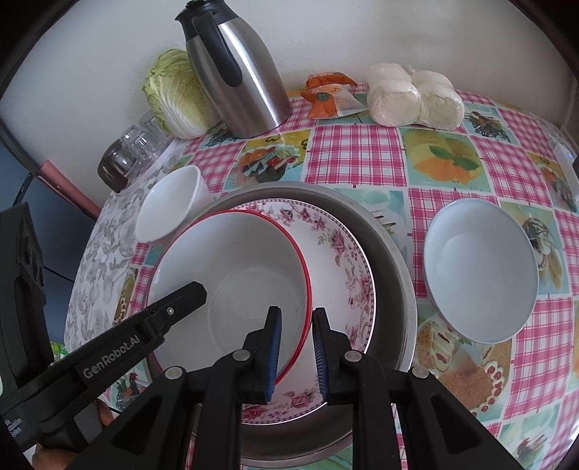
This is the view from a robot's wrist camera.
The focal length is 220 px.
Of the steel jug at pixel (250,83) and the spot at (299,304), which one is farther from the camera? steel jug at pixel (250,83)
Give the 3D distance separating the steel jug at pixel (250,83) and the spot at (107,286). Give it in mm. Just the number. 437
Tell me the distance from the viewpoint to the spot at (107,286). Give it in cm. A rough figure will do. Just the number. 31
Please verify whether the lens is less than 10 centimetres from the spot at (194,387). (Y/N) Y
